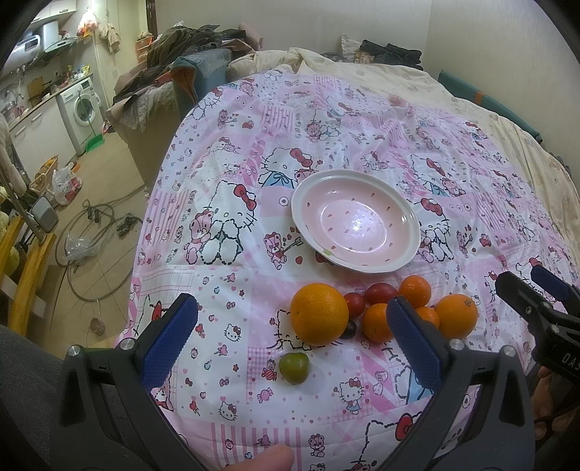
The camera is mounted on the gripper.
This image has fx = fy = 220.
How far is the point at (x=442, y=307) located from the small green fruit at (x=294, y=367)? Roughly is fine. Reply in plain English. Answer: The point at (x=442, y=307) and the small green fruit at (x=294, y=367) are 185 millimeters apart.
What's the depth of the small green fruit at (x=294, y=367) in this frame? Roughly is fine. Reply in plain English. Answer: In camera coordinates, the small green fruit at (x=294, y=367) has a depth of 175 millimeters.
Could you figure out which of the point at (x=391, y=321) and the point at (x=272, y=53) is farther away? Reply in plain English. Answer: From the camera's viewpoint, the farther of the point at (x=391, y=321) and the point at (x=272, y=53) is the point at (x=272, y=53).
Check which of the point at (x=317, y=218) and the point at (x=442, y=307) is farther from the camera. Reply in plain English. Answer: Between the point at (x=317, y=218) and the point at (x=442, y=307), the one lying at greater depth is the point at (x=317, y=218).
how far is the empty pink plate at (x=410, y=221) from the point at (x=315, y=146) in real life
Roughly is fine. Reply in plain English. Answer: A straight line from the point at (x=315, y=146) to the empty pink plate at (x=410, y=221) would be 251 millimeters long.
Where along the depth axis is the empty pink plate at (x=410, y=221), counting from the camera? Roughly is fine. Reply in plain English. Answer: The distance between the lens and the empty pink plate at (x=410, y=221) is 319 millimeters.
